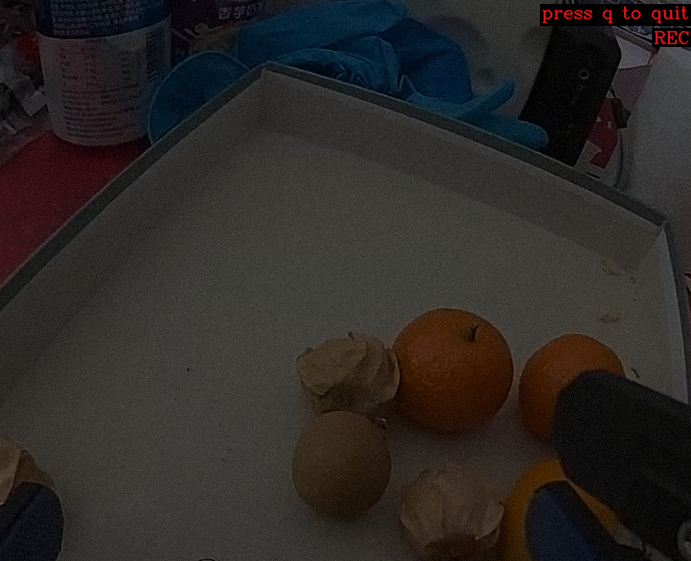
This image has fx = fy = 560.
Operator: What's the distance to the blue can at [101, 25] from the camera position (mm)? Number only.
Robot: 200
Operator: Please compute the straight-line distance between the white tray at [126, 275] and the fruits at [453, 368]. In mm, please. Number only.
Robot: 118
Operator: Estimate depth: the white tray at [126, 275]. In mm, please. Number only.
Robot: 188
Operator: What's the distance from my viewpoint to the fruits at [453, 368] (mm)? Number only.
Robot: 148
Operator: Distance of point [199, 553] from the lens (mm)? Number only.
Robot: 126
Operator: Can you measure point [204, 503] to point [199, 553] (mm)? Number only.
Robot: 14
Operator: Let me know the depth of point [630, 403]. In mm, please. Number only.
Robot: 69
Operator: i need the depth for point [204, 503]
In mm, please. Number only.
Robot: 136
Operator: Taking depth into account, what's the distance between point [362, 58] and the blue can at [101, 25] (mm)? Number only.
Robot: 124
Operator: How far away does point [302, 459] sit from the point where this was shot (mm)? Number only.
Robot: 132
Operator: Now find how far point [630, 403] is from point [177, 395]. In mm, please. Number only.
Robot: 128
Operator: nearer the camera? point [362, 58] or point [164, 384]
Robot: point [164, 384]
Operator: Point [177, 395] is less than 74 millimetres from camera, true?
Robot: No.
